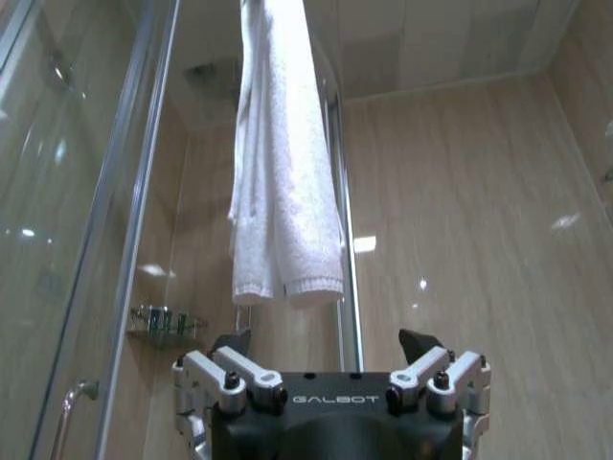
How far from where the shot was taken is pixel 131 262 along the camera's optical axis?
500mm

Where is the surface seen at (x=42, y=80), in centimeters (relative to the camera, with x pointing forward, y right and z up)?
(82.3, -70.5, 30.5)

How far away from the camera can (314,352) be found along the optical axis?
48.62 inches

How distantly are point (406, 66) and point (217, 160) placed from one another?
3.302 feet

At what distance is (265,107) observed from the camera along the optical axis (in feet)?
2.049

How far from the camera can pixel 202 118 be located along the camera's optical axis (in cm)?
165.0

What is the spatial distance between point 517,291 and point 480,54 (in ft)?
2.831

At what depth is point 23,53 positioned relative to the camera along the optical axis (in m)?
0.805

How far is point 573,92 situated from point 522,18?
1.112 ft

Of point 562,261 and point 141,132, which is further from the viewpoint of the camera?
point 562,261

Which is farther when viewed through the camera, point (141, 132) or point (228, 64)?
point (228, 64)

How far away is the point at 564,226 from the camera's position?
1272mm

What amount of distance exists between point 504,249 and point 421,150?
483 millimetres

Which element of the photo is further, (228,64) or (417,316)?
(228,64)

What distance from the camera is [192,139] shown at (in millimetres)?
1691

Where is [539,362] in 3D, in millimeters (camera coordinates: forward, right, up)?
(1114, 830, -345)

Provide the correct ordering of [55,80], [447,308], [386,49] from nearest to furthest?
[55,80]
[447,308]
[386,49]

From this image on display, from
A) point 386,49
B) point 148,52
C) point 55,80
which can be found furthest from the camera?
point 386,49

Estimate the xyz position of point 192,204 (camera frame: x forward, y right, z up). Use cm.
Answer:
(154.5, -57.5, 11.3)

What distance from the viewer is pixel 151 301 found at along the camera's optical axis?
127.6 cm

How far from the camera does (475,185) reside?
1.389 m

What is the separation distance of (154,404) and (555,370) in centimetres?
149.8

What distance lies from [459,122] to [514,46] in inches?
14.13
